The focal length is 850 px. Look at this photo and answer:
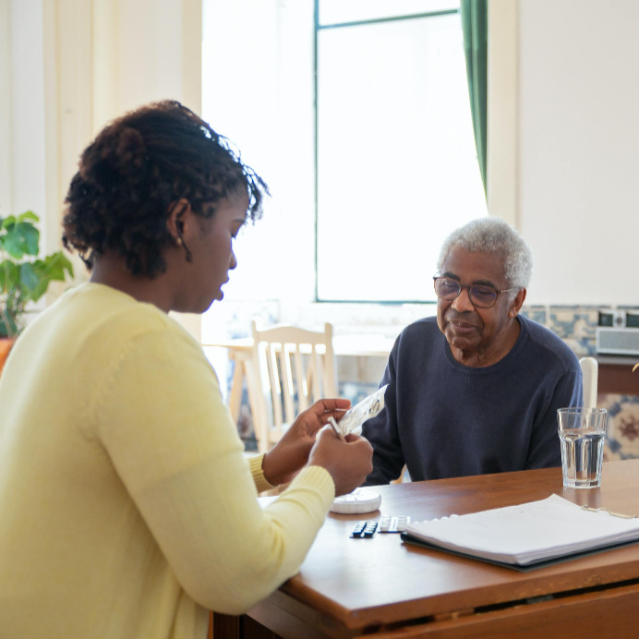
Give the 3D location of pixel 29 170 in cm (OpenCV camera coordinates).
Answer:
(-143, -74, 417)

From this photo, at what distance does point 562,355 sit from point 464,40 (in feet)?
10.1

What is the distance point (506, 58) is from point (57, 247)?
234 cm

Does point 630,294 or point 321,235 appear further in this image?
point 321,235

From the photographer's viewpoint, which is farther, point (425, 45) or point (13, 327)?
point (425, 45)

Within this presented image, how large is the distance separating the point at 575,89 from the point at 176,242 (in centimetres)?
327

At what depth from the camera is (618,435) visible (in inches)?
145

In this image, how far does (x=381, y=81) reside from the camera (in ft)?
17.6

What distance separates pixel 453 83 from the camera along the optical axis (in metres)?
5.09

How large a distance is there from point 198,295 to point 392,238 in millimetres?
4401

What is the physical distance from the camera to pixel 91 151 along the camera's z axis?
102cm

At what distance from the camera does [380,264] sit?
213 inches

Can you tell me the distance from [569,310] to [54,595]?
3.27m

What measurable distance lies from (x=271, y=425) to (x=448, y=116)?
229 centimetres

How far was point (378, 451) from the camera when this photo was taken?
1.95 metres

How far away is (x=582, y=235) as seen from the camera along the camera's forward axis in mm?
3816

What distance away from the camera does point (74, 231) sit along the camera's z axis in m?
1.03

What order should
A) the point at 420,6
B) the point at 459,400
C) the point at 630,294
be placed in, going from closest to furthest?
the point at 459,400, the point at 630,294, the point at 420,6

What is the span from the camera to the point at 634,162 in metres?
3.71

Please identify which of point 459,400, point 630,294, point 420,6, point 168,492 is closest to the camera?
point 168,492

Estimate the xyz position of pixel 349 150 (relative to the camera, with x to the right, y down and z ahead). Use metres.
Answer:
(0.20, -1.10, 5.51)

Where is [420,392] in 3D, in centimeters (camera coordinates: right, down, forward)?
(23, 17, 195)

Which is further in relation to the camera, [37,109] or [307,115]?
[307,115]
